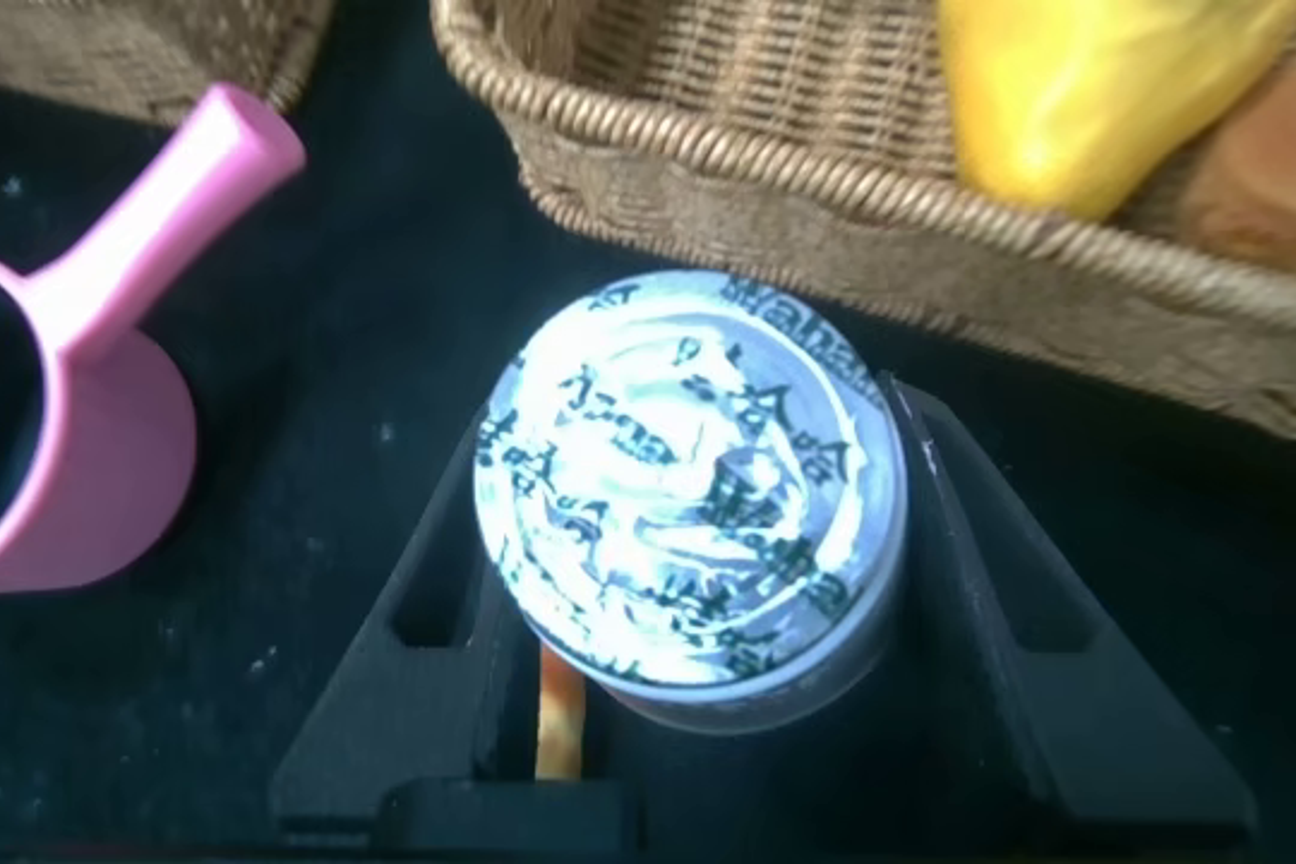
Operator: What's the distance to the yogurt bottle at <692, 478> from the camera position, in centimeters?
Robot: approximately 8.3 cm
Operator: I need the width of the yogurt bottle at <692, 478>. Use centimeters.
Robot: approximately 4.7 cm
